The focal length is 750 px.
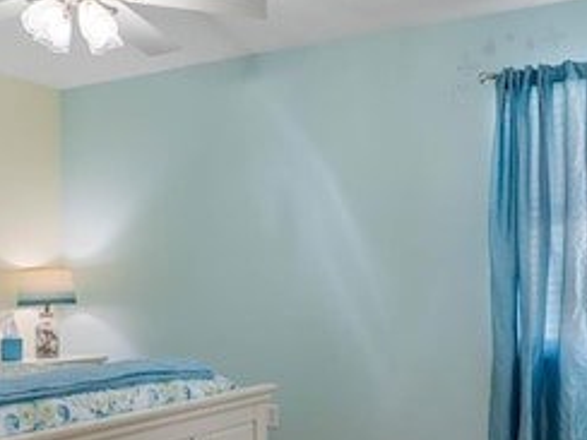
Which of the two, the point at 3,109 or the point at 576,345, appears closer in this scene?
the point at 576,345

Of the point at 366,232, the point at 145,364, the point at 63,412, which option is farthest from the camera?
the point at 366,232

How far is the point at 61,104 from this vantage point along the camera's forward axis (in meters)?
5.40

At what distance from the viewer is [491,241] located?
3.43m

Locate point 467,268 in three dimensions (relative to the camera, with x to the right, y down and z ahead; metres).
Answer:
(0.88, 0.24, 3.65)

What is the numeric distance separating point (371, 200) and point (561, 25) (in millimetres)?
1298

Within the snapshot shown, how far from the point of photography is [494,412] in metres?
3.35

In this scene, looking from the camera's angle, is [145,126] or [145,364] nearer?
[145,364]

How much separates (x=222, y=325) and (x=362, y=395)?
3.40 feet

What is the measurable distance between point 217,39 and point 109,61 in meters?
0.82

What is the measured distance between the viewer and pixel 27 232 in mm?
5141

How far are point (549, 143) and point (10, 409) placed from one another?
2408 millimetres

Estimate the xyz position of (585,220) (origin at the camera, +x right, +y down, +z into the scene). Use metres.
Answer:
(1.32, 0.00, 3.22)

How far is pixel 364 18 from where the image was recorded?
12.7 feet

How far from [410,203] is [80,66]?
7.40 ft

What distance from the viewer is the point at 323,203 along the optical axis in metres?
4.19

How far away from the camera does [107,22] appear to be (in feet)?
9.27

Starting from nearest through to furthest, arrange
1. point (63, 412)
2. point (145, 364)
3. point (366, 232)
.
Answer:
point (63, 412) → point (145, 364) → point (366, 232)

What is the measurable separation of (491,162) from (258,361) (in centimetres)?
180

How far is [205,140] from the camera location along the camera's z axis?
4.69m

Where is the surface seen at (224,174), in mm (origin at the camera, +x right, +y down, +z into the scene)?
(-376, -256, 4596)

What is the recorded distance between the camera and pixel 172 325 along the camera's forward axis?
4.79m

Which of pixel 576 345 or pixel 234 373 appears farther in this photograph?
pixel 234 373
